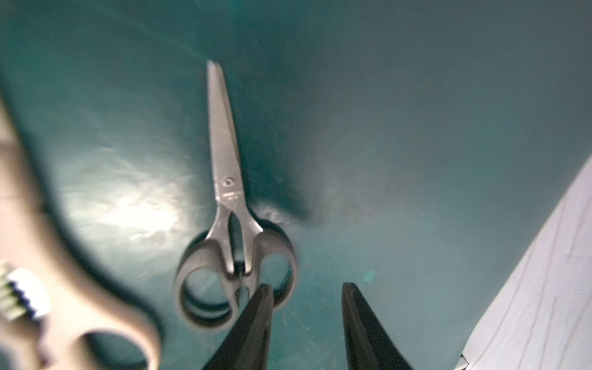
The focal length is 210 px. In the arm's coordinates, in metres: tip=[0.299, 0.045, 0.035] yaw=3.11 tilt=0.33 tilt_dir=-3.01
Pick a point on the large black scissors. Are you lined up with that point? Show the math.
Large black scissors: at (210, 255)
Spot straight below the gripper: (283, 260)
Gap right in the image ~ -0.036 m
Gap up in the image ~ 0.018 m
Image right, in the arm's axes = (cos(yaw), sin(yaw)) = (cos(3.11), sin(3.11)) = (-1.000, 0.032)
Image up, in the arm's axes = (-sin(yaw), cos(yaw)) = (-0.032, -1.000)
Move = gap right * image right + gap up * image up = -0.036 * (-1.000, 0.032) + 0.018 * (-0.032, -1.000) = (0.035, -0.019) m
New position = tip + move = (0.299, 0.045) + (0.035, -0.019) = (0.334, 0.026) m
Distance to move = sqrt(0.035**2 + (-0.019)**2) = 0.040 m
Lined up (within 0.02 m)? 0.040 >= 0.02, so no
